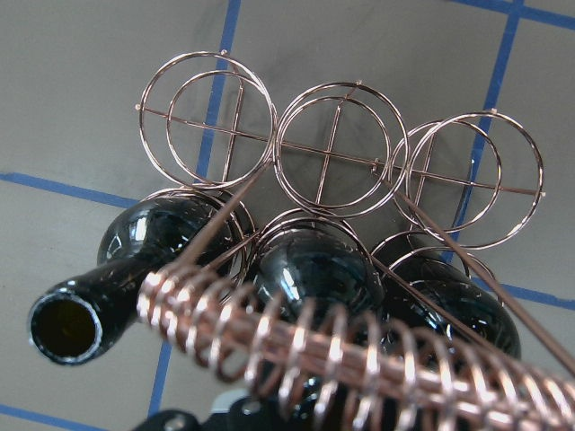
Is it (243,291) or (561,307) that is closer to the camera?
(243,291)

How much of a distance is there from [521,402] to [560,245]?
330 mm

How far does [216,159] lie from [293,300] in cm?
23.4

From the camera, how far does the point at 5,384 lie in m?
0.417

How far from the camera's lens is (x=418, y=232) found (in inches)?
13.49

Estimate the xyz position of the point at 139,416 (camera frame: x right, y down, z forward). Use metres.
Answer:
(-0.154, 0.205, 0.416)

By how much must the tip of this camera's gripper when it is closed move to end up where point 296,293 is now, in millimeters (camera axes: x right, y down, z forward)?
(-10, -27, 14)

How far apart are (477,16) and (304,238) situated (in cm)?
28.1

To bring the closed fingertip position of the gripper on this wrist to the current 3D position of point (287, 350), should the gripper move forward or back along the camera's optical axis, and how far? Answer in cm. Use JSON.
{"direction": "back", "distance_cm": 4.2}

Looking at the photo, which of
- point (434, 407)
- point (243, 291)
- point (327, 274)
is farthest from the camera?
point (327, 274)

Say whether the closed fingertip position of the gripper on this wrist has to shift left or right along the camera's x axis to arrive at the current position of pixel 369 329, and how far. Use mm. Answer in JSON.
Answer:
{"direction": "right", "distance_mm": 19}

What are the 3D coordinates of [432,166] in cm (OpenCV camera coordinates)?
(12.4, -4.1, 37.0)

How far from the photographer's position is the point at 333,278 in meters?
0.178

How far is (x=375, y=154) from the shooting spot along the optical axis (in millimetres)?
370

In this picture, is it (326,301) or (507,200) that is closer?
(326,301)

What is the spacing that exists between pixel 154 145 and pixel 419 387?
0.335 metres

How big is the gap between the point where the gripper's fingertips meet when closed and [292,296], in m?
0.030

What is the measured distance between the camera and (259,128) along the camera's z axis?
0.372 metres

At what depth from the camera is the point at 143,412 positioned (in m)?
0.415

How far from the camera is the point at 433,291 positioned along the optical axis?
0.233 m

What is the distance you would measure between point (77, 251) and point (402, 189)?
0.310 meters

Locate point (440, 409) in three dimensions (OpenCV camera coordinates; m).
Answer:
(0.036, 0.048, 0.100)

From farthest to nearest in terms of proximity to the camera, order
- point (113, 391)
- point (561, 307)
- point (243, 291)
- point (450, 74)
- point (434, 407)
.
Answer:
point (113, 391)
point (561, 307)
point (450, 74)
point (243, 291)
point (434, 407)

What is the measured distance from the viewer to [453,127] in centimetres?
36.5

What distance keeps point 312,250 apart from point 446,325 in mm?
81

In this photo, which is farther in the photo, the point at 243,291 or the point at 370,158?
the point at 370,158

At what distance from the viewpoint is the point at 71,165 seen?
1.260ft
